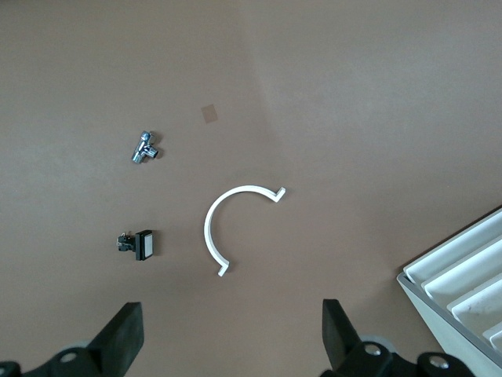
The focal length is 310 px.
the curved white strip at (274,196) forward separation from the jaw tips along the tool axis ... 0.385 m.
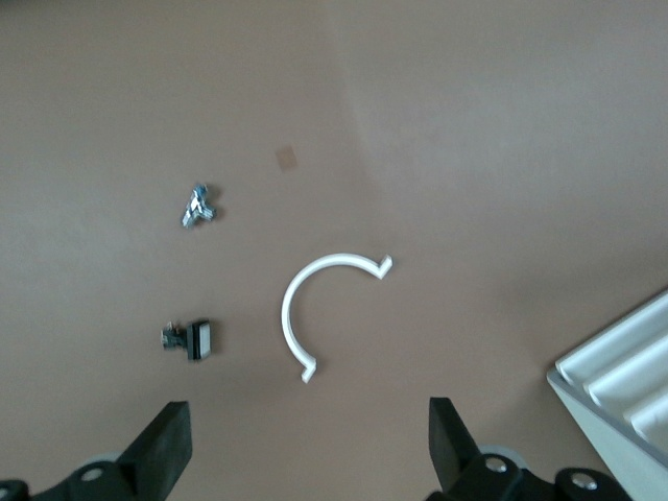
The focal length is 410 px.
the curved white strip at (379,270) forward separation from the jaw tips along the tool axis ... 0.369 m.
